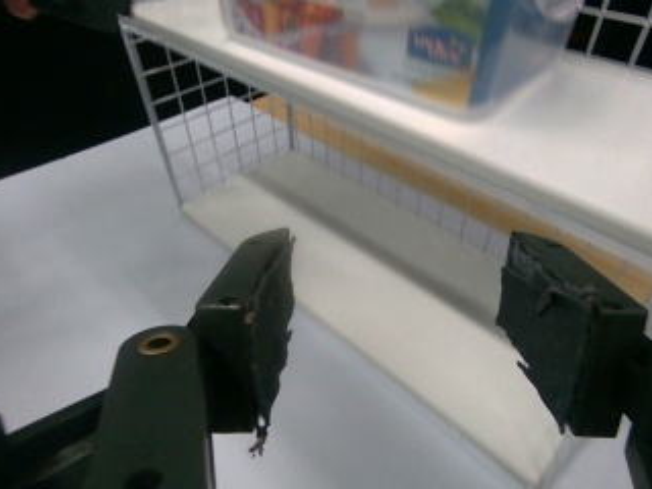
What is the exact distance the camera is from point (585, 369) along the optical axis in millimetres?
70

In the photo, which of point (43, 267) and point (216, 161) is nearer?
point (43, 267)

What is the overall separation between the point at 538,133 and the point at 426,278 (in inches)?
7.79

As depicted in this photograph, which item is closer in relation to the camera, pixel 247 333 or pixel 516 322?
pixel 247 333

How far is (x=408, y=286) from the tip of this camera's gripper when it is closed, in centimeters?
26.2

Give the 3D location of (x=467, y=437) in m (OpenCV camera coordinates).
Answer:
(0.091, 0.124, 0.279)

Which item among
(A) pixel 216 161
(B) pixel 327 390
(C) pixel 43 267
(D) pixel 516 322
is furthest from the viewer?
(A) pixel 216 161

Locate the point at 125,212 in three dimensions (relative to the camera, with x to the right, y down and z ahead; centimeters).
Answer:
(-21.0, -3.3, 48.0)

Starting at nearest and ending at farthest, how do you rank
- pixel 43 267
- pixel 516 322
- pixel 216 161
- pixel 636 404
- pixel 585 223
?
1. pixel 636 404
2. pixel 516 322
3. pixel 585 223
4. pixel 43 267
5. pixel 216 161

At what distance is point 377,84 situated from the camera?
0.711 ft

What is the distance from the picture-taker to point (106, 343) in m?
0.357

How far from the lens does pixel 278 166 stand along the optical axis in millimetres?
507

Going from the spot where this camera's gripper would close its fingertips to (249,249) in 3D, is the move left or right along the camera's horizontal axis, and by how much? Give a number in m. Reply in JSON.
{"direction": "left", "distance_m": 0.032}

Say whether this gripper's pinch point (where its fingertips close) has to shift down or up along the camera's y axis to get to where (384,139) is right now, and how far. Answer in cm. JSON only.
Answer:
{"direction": "up", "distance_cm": 5.6}

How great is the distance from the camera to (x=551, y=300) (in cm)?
7.9

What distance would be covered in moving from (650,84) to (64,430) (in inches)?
11.65

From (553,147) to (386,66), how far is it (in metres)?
0.085

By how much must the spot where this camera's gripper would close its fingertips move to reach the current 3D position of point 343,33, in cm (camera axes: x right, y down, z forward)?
(-0.7, -11.0, 10.4)

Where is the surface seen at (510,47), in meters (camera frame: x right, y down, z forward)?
(0.079, -0.084, 0.184)

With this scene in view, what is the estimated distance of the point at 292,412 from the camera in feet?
1.008

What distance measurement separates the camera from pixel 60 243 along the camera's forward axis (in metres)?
0.447

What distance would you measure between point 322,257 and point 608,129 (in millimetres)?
250

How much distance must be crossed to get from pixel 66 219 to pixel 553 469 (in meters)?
0.489

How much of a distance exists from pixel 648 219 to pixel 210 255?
35.6cm

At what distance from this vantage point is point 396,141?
0.203 m

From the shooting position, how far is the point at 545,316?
0.082m
